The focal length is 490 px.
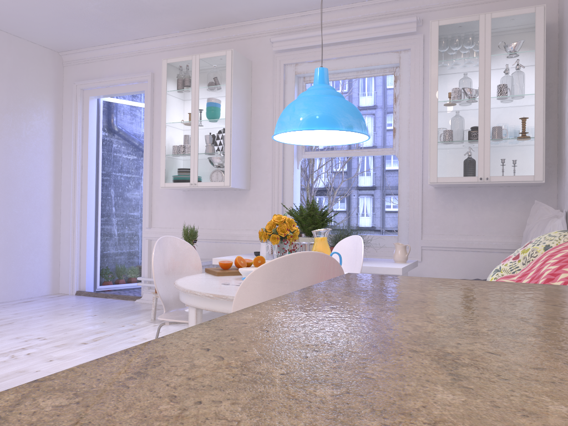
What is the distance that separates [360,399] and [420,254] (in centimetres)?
419

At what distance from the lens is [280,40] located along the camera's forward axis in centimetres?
475

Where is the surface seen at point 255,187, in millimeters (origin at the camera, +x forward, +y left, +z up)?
(4965, 288, 255)

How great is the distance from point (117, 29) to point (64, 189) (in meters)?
2.06

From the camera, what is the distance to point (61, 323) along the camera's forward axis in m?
4.34

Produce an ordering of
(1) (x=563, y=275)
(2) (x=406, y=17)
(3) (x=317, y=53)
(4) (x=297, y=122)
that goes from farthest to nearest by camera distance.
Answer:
1. (3) (x=317, y=53)
2. (2) (x=406, y=17)
3. (4) (x=297, y=122)
4. (1) (x=563, y=275)

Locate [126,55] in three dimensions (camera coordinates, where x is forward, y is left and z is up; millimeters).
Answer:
(5647, 1812, 1805)

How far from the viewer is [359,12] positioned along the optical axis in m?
4.55

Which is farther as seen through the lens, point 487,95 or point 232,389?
point 487,95

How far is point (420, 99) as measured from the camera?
4326 mm

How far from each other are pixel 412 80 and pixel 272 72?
139 cm

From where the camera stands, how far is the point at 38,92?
5.72 metres

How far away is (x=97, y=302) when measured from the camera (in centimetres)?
540

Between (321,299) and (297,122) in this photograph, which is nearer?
(321,299)

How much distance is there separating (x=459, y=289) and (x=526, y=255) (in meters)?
1.69

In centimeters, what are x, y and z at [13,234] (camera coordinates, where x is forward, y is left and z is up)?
(543, 299, -24)

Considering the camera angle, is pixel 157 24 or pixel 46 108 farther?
pixel 46 108

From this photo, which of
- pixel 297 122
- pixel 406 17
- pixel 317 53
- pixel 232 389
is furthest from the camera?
pixel 317 53

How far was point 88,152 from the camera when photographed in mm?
5930

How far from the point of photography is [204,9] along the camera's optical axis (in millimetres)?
4692

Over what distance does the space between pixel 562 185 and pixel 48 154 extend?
211 inches

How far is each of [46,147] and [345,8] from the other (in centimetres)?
378

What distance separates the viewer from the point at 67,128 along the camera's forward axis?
236 inches
